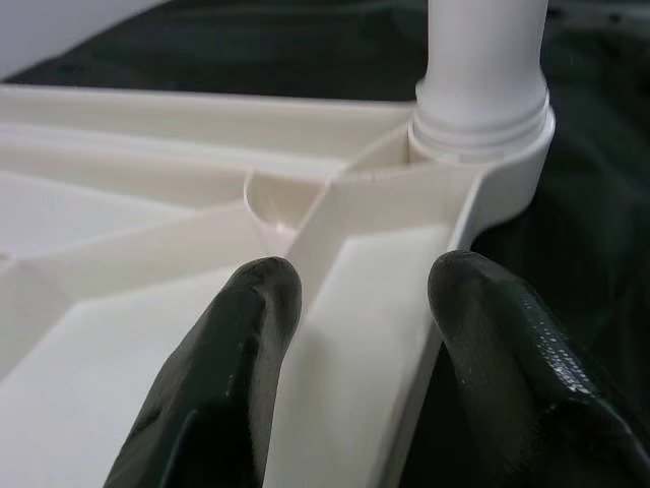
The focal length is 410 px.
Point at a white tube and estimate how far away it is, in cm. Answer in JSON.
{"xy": [481, 109], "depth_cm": 14.5}
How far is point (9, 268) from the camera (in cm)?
16.9
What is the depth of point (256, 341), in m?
0.065
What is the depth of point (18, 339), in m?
0.166
